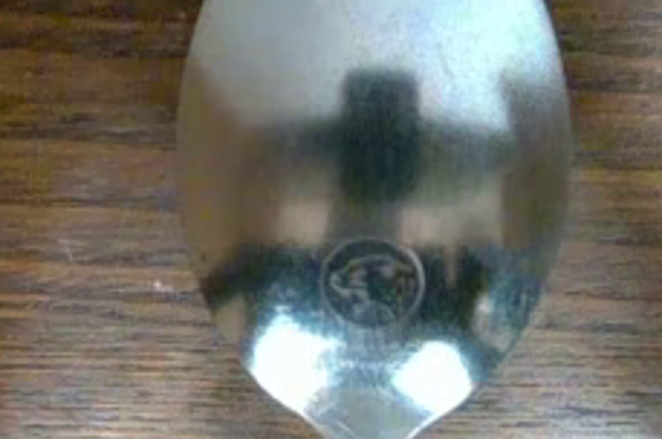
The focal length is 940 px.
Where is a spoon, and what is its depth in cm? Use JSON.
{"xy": [371, 114], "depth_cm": 6.6}
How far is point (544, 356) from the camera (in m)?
0.090
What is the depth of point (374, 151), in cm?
6.6
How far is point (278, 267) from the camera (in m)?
0.068
